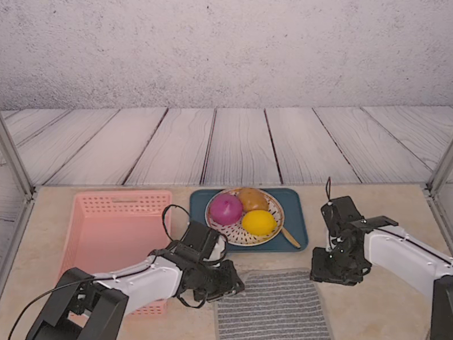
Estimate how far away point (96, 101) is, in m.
1.068
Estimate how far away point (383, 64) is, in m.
0.991
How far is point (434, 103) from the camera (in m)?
1.069
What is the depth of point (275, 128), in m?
1.126
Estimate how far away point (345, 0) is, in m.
0.891
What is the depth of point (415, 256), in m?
0.608
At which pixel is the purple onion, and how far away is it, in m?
(225, 209), 1.095 m
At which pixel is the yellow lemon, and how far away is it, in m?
(256, 222), 1.100 m
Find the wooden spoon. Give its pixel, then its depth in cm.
(285, 233), 112.5 cm
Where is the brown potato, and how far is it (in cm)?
(253, 199), 113.8 cm
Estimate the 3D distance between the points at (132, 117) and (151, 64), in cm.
15.4
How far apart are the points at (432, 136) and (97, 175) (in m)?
0.929
